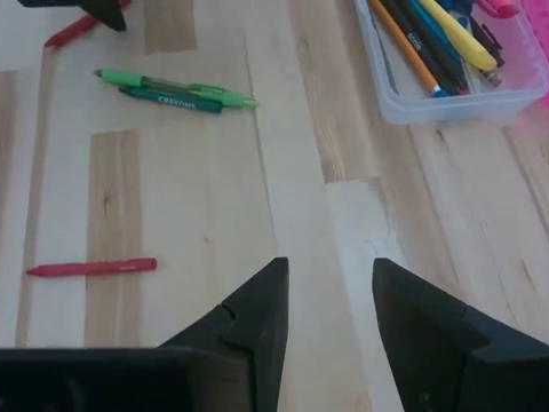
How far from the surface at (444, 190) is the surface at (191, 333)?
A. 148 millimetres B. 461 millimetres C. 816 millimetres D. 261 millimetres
D
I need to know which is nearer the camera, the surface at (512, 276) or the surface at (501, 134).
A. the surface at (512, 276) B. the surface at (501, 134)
A
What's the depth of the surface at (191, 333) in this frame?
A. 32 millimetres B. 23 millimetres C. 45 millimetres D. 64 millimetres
D
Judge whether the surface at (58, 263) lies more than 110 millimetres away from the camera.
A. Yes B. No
A
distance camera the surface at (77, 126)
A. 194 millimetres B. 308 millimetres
B
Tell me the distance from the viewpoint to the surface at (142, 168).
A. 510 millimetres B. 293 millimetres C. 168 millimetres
B
